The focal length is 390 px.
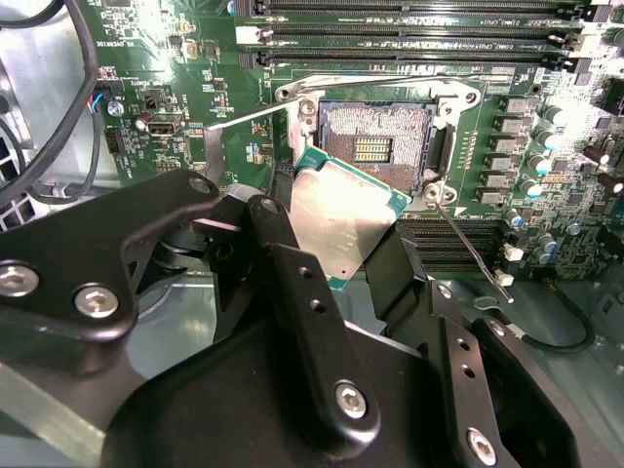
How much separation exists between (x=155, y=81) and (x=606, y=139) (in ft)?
0.78

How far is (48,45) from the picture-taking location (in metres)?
0.19

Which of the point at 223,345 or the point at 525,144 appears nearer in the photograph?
the point at 223,345

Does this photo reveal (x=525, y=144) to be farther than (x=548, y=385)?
Yes

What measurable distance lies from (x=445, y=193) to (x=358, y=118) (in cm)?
6.8

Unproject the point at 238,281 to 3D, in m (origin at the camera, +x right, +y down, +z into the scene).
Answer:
(-0.021, 0.014, 0.111)

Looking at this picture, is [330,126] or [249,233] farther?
[330,126]

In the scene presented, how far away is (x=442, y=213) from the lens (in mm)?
222

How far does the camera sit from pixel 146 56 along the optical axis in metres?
0.18

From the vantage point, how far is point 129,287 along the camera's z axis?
70mm

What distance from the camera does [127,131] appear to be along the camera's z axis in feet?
0.67

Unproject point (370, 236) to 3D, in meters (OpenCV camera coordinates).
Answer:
(0.024, 0.002, 0.154)

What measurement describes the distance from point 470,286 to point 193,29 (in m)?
0.22

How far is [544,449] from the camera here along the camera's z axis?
8.5 cm

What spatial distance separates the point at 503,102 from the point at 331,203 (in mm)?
114

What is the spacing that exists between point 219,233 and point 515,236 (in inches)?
7.08

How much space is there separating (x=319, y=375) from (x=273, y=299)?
0.03m

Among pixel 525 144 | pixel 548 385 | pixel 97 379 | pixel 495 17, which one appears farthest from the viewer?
pixel 525 144

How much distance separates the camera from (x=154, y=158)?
0.698ft

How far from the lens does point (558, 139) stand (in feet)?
0.66

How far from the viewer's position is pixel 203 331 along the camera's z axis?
0.22 meters

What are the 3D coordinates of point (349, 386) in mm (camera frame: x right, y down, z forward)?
(7, 27, 67)

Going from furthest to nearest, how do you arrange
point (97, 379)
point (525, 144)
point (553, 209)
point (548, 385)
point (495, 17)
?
point (553, 209) > point (525, 144) > point (495, 17) > point (548, 385) > point (97, 379)
